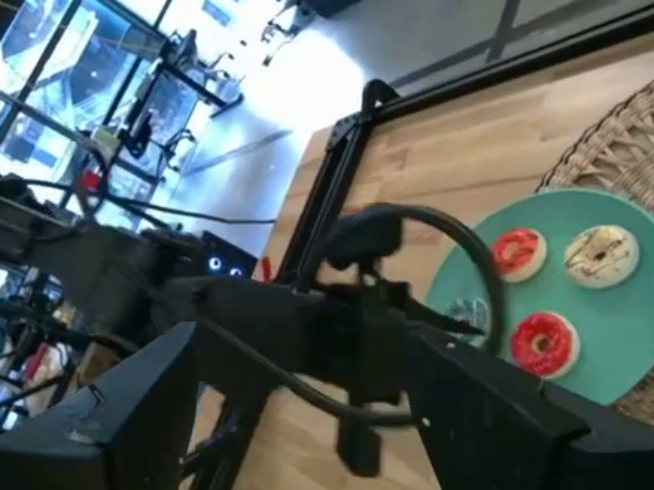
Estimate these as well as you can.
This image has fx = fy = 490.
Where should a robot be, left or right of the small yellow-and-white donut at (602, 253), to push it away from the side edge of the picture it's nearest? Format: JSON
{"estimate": "right"}
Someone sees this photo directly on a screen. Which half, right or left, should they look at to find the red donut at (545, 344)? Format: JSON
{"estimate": "right"}
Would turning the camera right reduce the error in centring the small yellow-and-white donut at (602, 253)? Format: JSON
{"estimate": "yes"}
